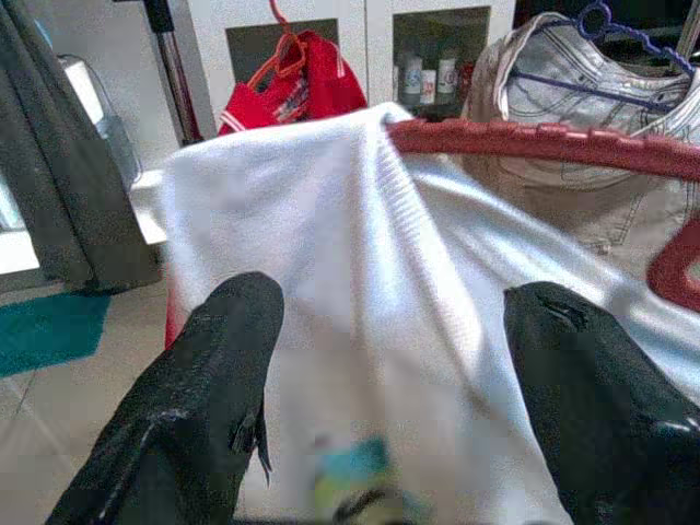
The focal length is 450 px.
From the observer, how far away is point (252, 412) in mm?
78

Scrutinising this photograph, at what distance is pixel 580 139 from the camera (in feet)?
0.33

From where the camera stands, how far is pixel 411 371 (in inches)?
4.76

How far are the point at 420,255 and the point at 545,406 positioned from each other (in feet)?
0.19

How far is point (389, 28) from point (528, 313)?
3.413 feet

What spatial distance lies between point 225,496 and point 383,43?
1.07m

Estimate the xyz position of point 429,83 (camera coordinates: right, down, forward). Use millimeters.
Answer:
(185, -454, 1136)

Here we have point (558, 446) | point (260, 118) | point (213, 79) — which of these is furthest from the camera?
point (213, 79)

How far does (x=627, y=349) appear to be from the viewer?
7.0 centimetres

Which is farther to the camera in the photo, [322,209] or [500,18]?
[500,18]

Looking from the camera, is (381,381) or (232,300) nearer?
(232,300)

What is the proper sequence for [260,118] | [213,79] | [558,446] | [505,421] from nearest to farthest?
[558,446] → [505,421] → [260,118] → [213,79]

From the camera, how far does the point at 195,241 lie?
146 millimetres

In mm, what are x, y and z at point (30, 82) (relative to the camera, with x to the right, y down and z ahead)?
(-727, -400, 987)

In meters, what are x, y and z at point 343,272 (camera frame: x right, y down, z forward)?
(-0.004, 0.003, 0.138)

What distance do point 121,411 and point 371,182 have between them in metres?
0.09

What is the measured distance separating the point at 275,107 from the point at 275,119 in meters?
0.01

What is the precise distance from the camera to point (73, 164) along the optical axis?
1115 mm

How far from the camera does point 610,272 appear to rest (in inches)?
5.06

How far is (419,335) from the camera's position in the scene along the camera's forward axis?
120 mm

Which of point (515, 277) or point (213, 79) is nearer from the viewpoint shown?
point (515, 277)

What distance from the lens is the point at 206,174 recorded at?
141 mm

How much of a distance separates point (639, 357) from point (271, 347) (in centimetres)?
6.8
